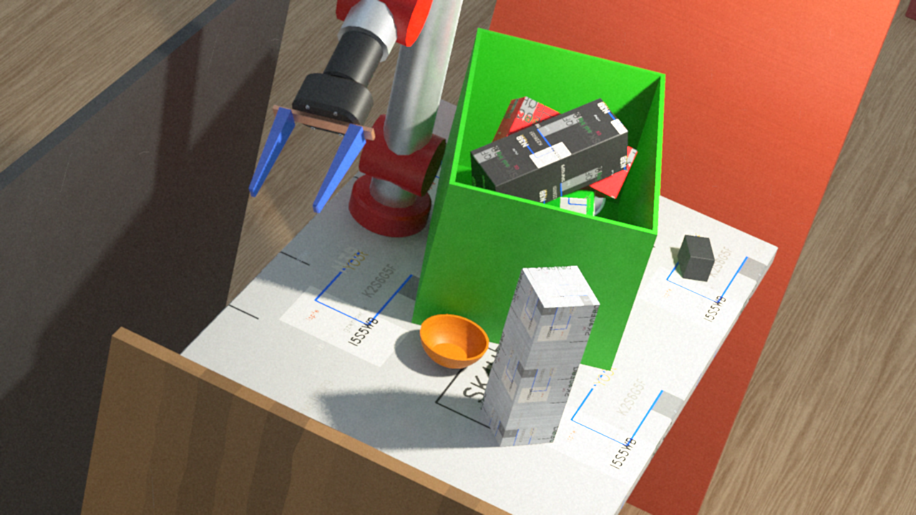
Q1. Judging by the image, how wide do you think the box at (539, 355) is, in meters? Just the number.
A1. 0.10

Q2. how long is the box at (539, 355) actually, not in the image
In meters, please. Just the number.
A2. 0.23

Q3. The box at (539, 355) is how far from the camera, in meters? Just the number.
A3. 2.65

